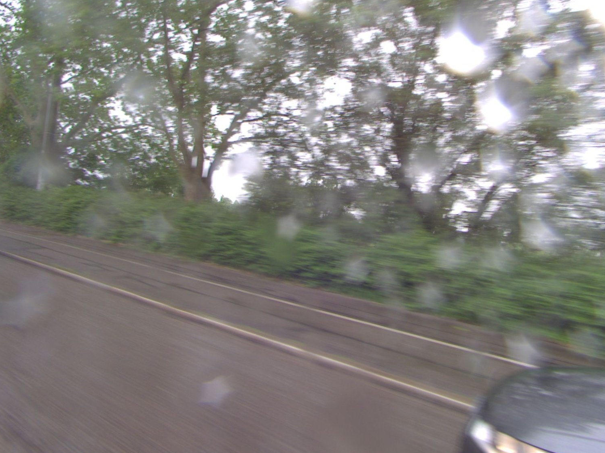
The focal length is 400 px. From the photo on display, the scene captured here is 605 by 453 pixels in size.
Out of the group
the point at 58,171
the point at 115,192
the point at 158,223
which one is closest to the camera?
the point at 158,223

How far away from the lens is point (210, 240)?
11.6 meters

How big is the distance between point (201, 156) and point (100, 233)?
4500mm

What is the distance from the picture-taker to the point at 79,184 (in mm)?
20884

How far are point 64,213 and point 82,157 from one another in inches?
267

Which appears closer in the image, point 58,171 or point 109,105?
point 58,171

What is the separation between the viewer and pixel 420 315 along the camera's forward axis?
7671 millimetres

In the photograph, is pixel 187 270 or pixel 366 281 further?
pixel 187 270

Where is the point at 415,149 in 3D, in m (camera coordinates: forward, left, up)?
(8.85, -2.55, 1.68)

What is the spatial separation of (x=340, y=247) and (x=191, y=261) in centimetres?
470

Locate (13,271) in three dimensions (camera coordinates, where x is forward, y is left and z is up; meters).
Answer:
(7.96, 5.41, -0.82)

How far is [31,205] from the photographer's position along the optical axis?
1731 cm

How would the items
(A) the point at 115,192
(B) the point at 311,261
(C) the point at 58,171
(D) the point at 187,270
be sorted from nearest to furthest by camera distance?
1. (B) the point at 311,261
2. (D) the point at 187,270
3. (A) the point at 115,192
4. (C) the point at 58,171

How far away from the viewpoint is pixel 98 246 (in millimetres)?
12534

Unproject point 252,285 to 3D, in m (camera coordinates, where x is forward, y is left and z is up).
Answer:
(8.98, 1.09, -1.28)

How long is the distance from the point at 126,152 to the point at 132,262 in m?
10.3

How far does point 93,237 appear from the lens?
1488 cm

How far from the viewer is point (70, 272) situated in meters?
7.98

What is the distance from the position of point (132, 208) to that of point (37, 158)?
870 cm

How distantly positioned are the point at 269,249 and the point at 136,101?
18.0ft

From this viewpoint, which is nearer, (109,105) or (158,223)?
(158,223)

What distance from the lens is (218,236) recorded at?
1141cm

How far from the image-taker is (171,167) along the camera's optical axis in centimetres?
1952
